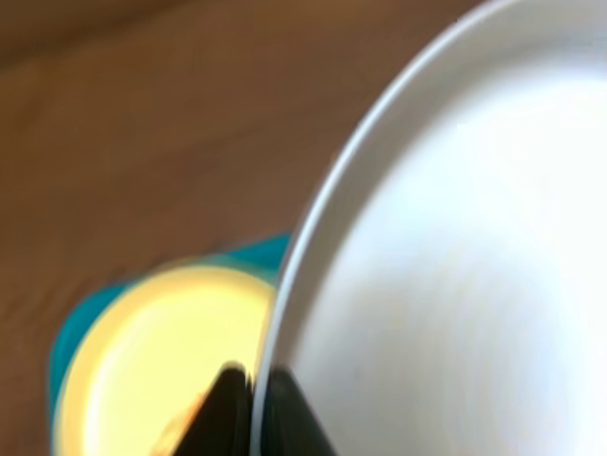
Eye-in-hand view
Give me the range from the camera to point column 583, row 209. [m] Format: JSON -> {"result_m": 0.135}
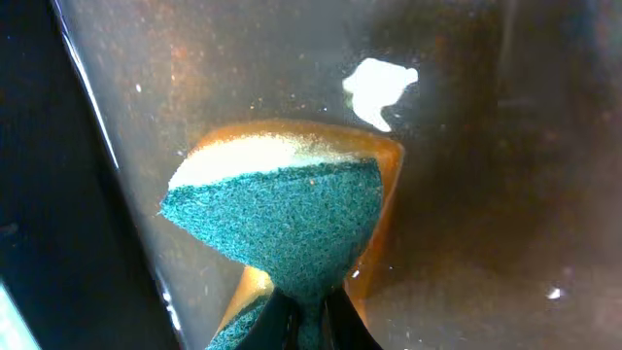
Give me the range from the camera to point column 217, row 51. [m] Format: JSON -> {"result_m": 0.086}
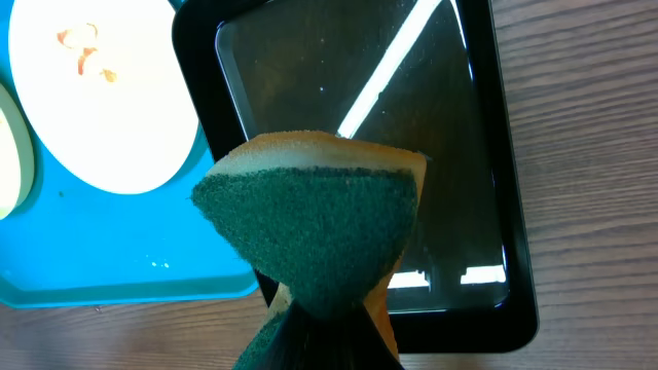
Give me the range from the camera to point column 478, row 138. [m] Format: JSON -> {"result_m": 0.221}
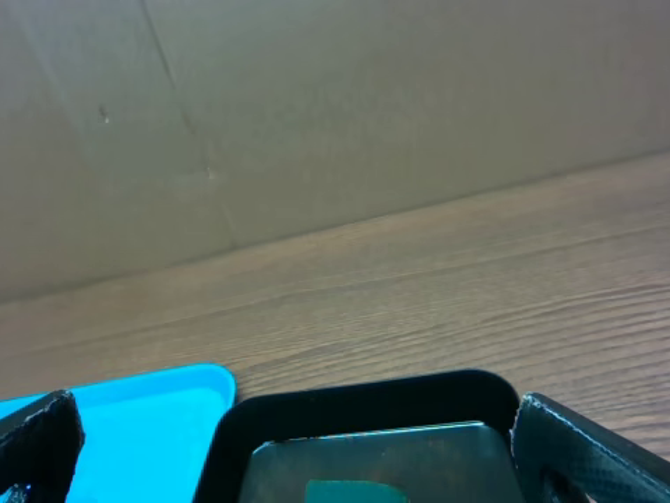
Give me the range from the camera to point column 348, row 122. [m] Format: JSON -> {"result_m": 0.570}
